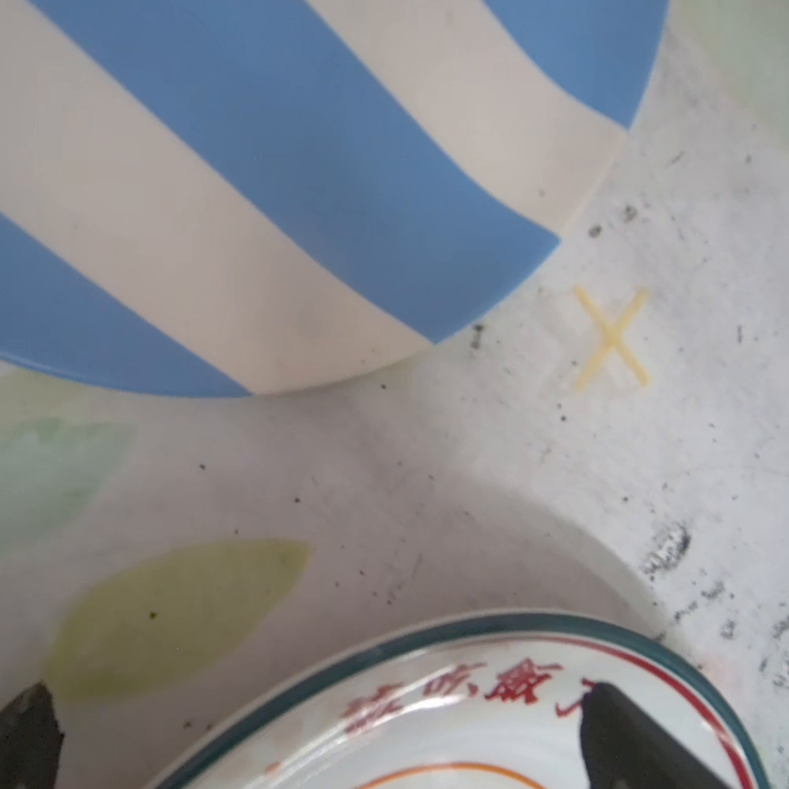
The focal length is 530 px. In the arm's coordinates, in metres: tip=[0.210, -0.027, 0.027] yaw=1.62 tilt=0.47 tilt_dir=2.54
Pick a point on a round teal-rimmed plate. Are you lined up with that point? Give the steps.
Round teal-rimmed plate: at (397, 778)
Spot straight below the gripper: (300, 663)
Gap right in the image ≈ 0.021 m
Gap up in the image ≈ -0.026 m
Image right, in the arm's axes = (cos(yaw), sin(yaw)) = (cos(1.62), sin(1.62)) = (-0.049, 0.999)
Image up, in the arm's axes = (-sin(yaw), cos(yaw)) = (-0.999, -0.049)
Move = gap right · image right + gap up · image up = 0.021 · (-0.049, 0.999) + (-0.026) · (-0.999, -0.049) = (0.025, 0.022) m
New position = tip + move = (0.210, -0.027) + (0.025, 0.022) = (0.235, -0.005) m
Length of the move = √(0.025² + 0.022²) = 0.033 m
Lined up (within 0.02 m)? 0.033 ≥ 0.02, so no
